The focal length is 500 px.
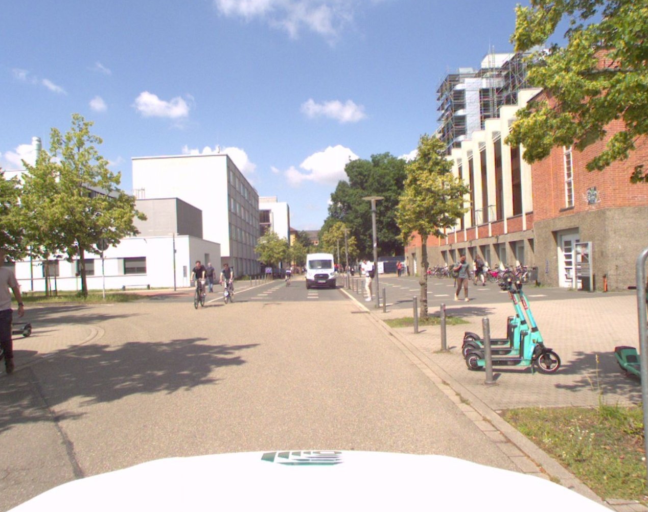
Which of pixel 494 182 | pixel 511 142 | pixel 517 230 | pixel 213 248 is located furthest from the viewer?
pixel 213 248

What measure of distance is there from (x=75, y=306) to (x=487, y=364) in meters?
18.8

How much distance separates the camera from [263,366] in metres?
7.43

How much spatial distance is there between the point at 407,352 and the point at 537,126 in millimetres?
4364

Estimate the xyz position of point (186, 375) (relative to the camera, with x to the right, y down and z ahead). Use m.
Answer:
(-1.97, 1.67, 6.89)

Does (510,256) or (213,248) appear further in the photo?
(213,248)

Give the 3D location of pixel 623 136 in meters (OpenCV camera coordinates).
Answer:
(2.40, -0.95, 4.17)

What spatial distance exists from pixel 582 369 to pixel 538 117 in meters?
3.58

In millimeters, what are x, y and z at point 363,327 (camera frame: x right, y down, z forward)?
(906, 1705, 11870)

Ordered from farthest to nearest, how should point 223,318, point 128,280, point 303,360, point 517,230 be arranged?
1. point 128,280
2. point 517,230
3. point 223,318
4. point 303,360

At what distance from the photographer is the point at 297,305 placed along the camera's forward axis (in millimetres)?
18597

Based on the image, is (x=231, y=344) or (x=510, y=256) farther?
(x=510, y=256)

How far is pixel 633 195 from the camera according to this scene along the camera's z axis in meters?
18.8

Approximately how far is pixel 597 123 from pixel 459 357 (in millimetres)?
3952

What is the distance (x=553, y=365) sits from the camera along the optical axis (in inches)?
259

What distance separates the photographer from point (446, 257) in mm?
51103

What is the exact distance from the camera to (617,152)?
15.0 feet

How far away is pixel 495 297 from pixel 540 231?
738 cm

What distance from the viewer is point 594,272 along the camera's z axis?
1975 cm

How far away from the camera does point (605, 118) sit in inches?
202

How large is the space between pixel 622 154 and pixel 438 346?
4.87m

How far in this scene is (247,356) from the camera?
325 inches

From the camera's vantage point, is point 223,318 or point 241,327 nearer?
point 241,327
